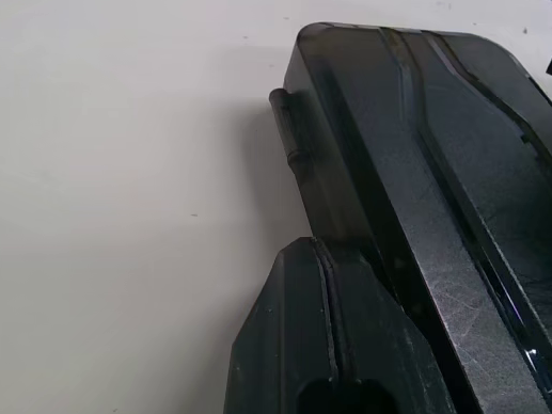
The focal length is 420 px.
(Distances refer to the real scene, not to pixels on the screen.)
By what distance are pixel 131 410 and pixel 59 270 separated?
0.112 feet

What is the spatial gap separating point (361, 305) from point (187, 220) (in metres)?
0.055

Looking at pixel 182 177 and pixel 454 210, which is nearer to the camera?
pixel 454 210

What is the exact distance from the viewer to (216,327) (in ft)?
0.295

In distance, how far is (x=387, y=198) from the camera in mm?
87

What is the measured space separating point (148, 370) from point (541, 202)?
0.312ft

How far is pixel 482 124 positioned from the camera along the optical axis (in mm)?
112

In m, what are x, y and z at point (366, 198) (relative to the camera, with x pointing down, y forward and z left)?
(-0.002, 0.088, -0.019)

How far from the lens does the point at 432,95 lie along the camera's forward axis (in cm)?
11.5

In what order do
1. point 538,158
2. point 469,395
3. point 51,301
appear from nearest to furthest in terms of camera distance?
point 469,395, point 51,301, point 538,158

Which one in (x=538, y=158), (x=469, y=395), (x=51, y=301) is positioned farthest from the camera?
(x=538, y=158)

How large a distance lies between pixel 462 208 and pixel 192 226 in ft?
0.205

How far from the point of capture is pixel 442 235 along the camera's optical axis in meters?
0.083

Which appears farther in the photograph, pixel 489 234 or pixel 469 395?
pixel 489 234

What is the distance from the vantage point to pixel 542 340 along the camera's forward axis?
2.88 inches

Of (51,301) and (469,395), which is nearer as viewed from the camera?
(469,395)

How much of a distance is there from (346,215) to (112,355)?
5.7 centimetres

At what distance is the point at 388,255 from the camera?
8.1 cm

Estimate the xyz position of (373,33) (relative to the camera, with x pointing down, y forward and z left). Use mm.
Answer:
(-53, 129, -30)

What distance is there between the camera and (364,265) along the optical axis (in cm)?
7.7

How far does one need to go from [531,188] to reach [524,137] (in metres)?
0.021

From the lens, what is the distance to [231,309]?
0.093 meters

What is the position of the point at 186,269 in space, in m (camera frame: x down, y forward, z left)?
(0.014, 0.097, 0.021)
